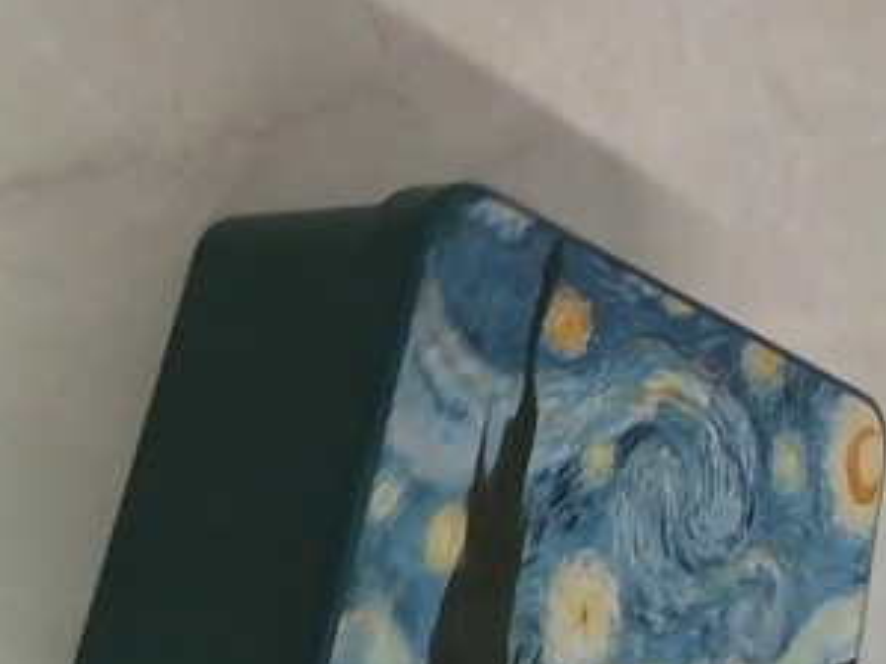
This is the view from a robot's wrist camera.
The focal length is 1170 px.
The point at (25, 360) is 0.0 centimeters above the table.
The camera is 21.7 centimeters above the table.
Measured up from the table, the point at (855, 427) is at 7.6 centimeters.
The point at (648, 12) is 0.0 centimeters above the table.
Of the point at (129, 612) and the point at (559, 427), the point at (129, 612) is lower.
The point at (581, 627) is 7.5 centimeters above the table.
